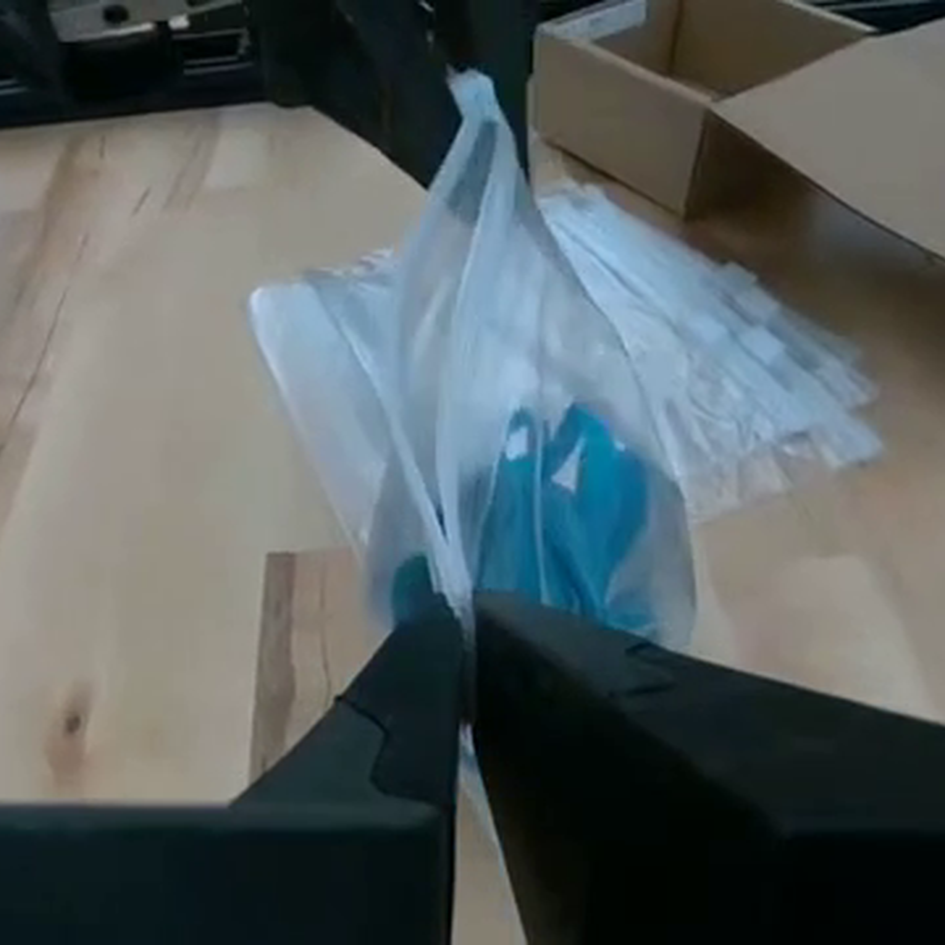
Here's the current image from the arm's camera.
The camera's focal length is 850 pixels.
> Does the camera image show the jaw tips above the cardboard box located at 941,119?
No.
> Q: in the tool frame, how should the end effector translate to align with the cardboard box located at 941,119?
Right 20.4 centimetres, then up 7.1 centimetres.
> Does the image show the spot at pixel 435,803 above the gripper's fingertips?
No.
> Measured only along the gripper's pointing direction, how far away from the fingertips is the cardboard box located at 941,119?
About 25.5 centimetres.
